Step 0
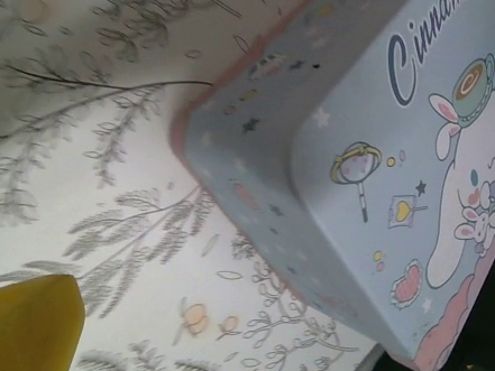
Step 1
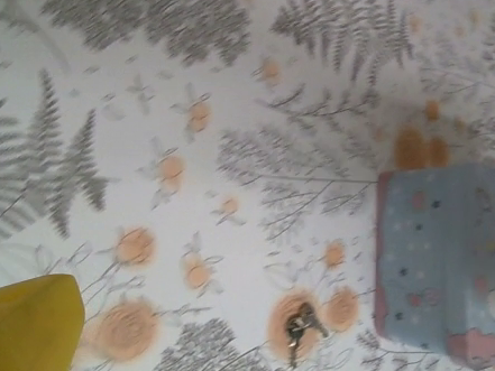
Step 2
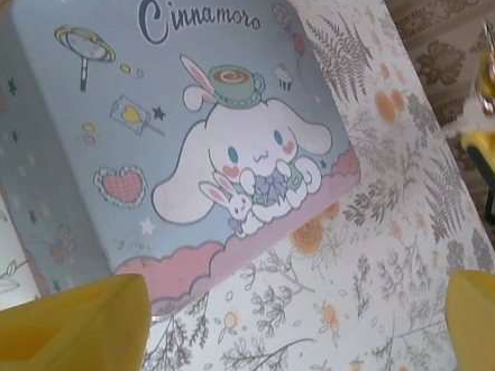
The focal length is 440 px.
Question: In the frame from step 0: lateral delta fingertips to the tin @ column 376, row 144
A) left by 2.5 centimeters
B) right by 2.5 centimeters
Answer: B) right by 2.5 centimeters

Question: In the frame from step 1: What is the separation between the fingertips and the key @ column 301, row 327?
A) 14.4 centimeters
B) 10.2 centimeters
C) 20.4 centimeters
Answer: C) 20.4 centimeters

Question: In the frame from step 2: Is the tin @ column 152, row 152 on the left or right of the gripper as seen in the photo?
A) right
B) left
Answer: B) left

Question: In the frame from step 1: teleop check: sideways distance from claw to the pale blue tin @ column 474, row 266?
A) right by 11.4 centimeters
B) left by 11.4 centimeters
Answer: A) right by 11.4 centimeters

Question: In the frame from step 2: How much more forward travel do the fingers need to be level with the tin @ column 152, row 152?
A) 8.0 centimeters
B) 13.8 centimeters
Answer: A) 8.0 centimeters

